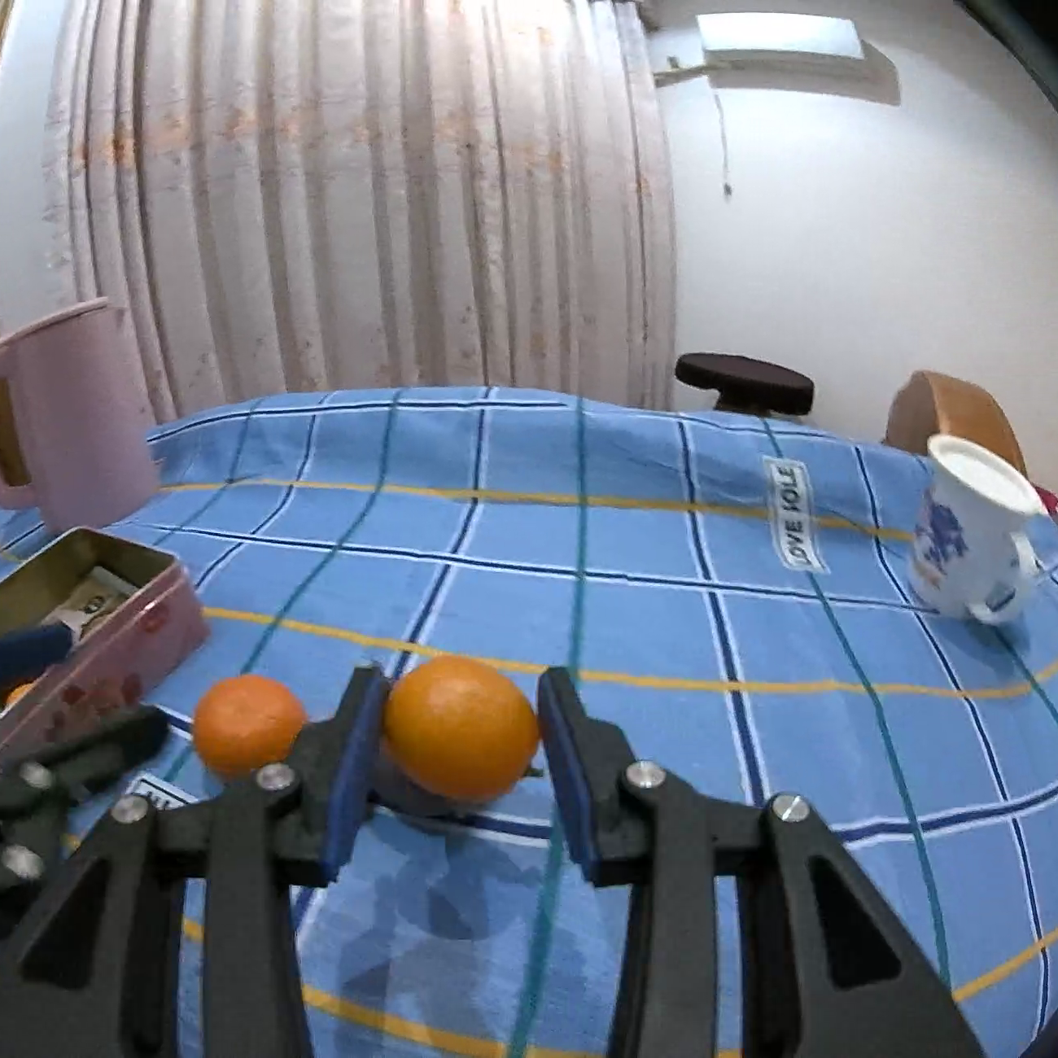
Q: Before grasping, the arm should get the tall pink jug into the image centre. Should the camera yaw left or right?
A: left
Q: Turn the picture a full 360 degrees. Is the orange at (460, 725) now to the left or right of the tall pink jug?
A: right
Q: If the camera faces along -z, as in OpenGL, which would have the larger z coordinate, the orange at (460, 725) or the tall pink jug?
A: the orange
